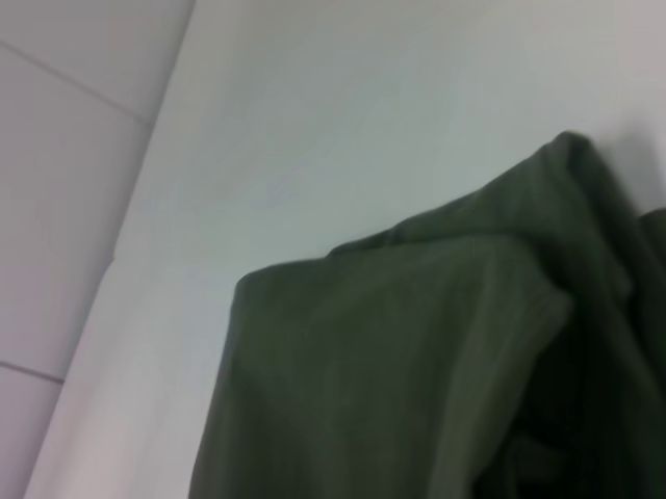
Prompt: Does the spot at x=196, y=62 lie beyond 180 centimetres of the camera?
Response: nope

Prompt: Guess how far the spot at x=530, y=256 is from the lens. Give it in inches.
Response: approx. 8.6 inches

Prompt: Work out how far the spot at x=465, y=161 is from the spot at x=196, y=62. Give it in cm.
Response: approx. 63.2 centimetres

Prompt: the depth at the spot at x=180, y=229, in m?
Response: approx. 0.647 metres

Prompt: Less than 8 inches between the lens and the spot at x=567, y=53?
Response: nope

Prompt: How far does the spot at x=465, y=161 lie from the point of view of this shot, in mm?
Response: approx. 324 millimetres

